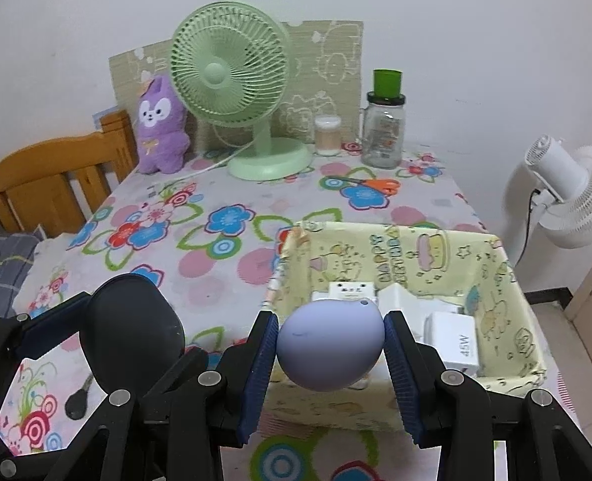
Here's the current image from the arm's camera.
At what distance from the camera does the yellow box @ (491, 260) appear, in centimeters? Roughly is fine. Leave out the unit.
24
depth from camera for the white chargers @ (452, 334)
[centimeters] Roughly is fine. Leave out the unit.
24
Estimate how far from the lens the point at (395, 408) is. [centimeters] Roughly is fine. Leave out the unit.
15
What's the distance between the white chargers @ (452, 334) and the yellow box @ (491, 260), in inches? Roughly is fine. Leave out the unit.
3
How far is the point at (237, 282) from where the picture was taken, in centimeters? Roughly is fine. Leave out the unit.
36
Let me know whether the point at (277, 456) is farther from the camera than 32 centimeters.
No
